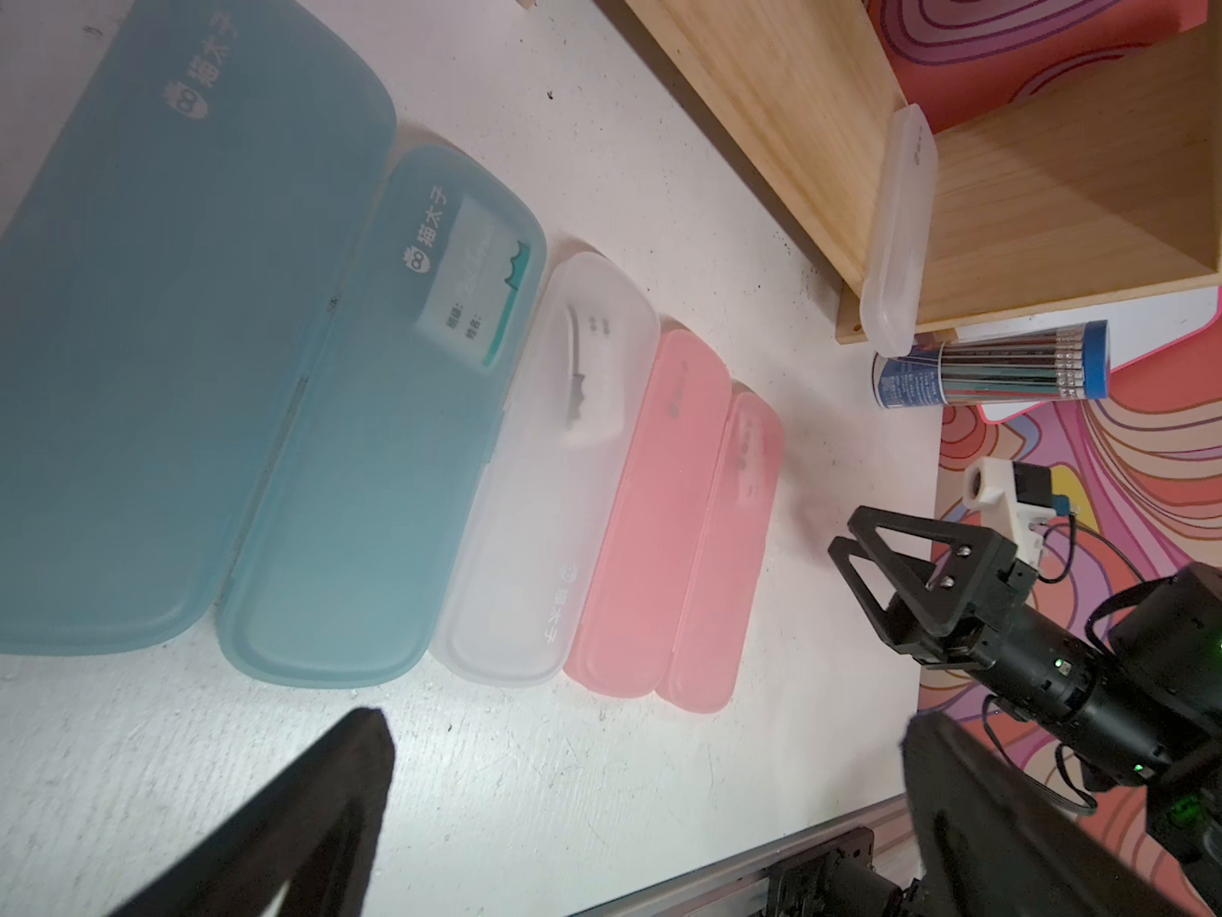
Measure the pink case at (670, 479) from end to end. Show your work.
Physical size ~ 21.6 cm
Endpoints: (608, 694), (709, 347)
Size in pixels = sqrt((709 - 608)**2 + (694 - 347)**2) = 361 px
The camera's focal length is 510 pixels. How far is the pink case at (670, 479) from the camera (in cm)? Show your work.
Distance = focal length * physical size / size in pixels = 510 * 21.6 / 361 = 30.5 cm
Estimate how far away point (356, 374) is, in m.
0.20
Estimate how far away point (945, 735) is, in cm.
8.4
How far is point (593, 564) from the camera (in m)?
0.29
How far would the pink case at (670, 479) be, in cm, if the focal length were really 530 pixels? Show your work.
Distance = focal length * physical size / size in pixels = 530 * 21.6 / 361 = 31.7 cm
